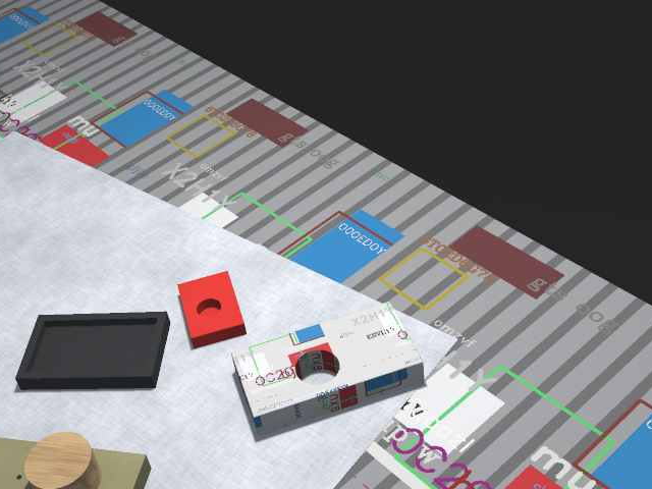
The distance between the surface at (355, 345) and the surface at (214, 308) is 147mm.
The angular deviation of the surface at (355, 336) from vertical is 90°.
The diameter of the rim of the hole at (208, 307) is 22mm.
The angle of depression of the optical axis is 43°.
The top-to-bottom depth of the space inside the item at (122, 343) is 8mm.
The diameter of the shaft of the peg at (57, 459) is 50mm.
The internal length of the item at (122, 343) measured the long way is 105mm.
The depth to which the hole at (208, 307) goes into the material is 11mm.
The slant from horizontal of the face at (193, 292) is 0°.
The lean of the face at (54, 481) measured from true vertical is 90°.
